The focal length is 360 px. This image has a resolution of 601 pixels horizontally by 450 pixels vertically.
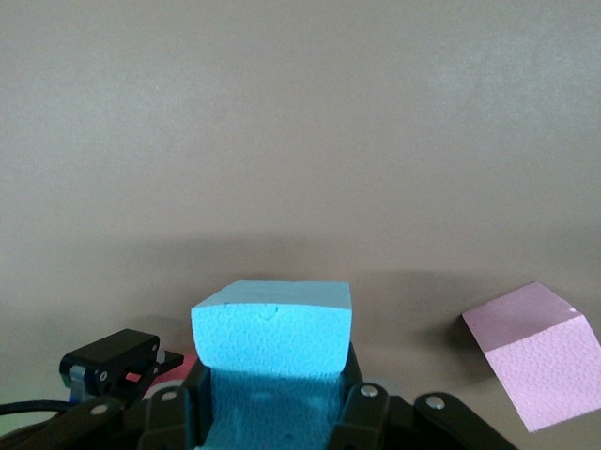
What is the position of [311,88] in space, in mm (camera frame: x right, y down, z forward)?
(6, -105, 275)

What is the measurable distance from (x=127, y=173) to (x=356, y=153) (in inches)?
7.78

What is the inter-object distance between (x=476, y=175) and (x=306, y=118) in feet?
0.436

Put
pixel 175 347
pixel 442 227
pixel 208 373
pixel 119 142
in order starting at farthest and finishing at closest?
pixel 175 347
pixel 119 142
pixel 442 227
pixel 208 373

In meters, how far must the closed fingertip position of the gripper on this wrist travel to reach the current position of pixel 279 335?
0.042

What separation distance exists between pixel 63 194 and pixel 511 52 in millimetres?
383

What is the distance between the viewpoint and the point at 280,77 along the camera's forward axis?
27.7cm

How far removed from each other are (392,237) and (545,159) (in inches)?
4.68

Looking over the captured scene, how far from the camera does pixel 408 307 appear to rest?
0.289 m

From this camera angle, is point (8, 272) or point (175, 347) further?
point (8, 272)

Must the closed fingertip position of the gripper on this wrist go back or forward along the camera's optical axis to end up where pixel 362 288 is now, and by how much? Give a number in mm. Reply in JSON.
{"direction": "forward", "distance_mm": 130}

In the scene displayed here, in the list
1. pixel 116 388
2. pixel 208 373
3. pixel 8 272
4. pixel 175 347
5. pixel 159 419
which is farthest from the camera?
pixel 8 272

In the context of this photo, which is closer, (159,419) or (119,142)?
(159,419)

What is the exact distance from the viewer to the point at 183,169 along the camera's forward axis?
304 millimetres

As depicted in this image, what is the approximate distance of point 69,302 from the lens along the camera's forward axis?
0.350 m

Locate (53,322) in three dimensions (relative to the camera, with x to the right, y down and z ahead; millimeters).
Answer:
(-248, 96, 358)

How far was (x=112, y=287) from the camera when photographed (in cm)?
33.7

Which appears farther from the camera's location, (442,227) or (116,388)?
(442,227)

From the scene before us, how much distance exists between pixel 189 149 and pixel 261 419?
0.757 ft

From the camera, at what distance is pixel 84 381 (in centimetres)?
22.0

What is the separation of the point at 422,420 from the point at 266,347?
55mm

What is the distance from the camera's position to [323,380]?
12.8cm

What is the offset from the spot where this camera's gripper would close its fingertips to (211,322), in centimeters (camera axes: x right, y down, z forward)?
(-2.1, -2.6, -3.5)

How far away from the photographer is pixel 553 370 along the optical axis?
0.705 ft

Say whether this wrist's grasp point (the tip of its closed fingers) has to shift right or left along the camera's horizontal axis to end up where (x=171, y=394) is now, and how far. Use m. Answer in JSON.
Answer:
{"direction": "left", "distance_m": 0.030}

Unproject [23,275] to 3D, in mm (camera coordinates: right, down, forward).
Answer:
(-274, 48, 354)

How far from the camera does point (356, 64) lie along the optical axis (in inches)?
10.47
